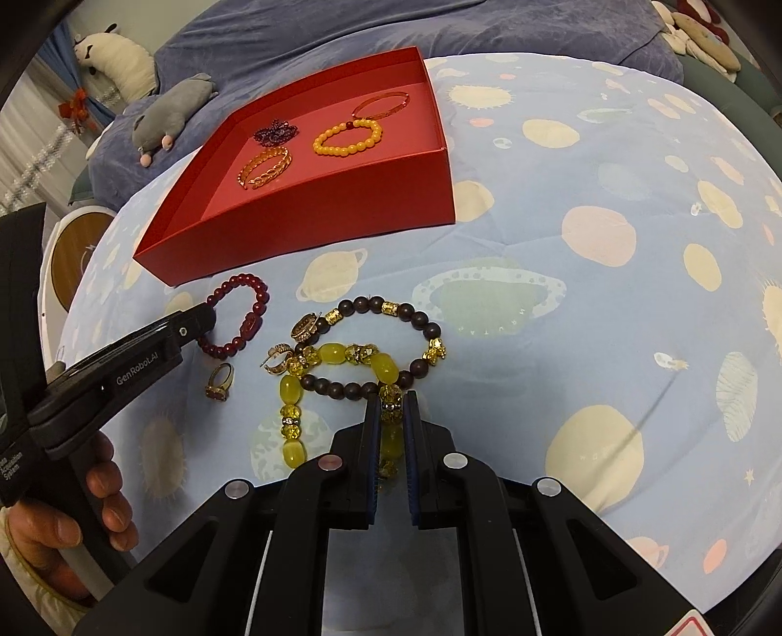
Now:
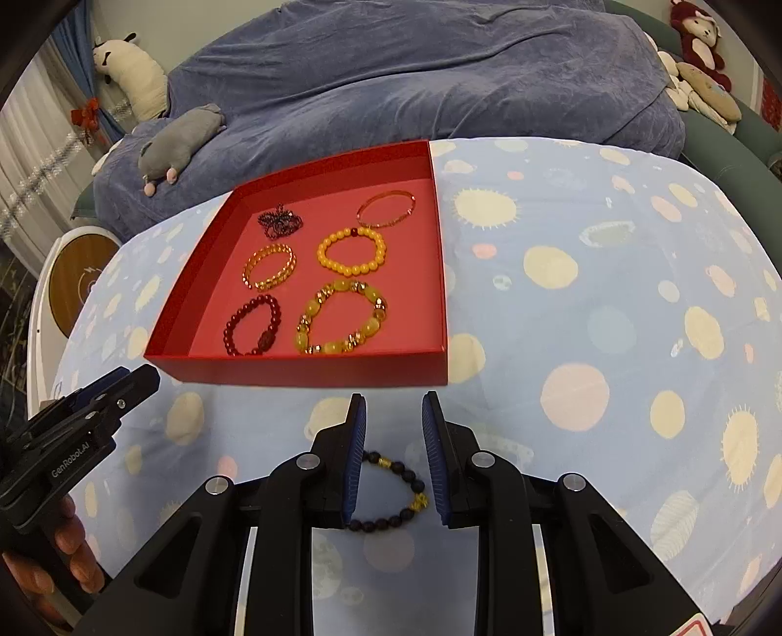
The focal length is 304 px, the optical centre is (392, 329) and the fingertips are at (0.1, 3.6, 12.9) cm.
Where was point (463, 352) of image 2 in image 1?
[468, 195]
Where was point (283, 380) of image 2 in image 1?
[276, 246]
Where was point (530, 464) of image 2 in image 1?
[562, 297]
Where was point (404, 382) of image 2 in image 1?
[408, 224]
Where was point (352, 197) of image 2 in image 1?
[347, 105]
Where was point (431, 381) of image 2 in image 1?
[437, 221]
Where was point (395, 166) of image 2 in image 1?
[387, 72]
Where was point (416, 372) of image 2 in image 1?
[419, 208]
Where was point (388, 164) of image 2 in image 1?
[380, 71]
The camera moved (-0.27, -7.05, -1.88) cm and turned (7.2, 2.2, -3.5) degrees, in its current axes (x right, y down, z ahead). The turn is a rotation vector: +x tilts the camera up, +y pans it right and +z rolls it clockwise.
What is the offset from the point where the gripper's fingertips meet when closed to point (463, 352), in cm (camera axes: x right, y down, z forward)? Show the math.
Match in image 1: (468, 195)
Lens distortion: too large to triangulate
Estimated depth ≈ 19.4 cm
Right of the camera = (x − centre x) × depth / focal length = (463 − 392) × 19.4 / 304 = 4.5 cm
Down from the camera = (y − centre y) × depth / focal length = (352 − 329) × 19.4 / 304 = 1.5 cm
From the fingertips = (right, down, depth) − fingertips = (4.5, 1.5, 19.4) − (0.1, 3.6, 12.9) = (4.4, -2.1, 6.5) cm
Between the fingers? no
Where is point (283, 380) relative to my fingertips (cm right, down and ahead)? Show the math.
Match in image 1: (276, 246)
Lens distortion: too large to triangulate
Estimated depth ≈ 19.1 cm
Right of the camera ≈ -7.3 cm
Down from the camera ≈ 3.4 cm
From the fingertips = (right, down, depth) − fingertips = (-7.3, 3.4, 19.1) − (0.1, 3.6, 12.9) = (-7.4, -0.2, 6.2) cm
Between the fingers? no
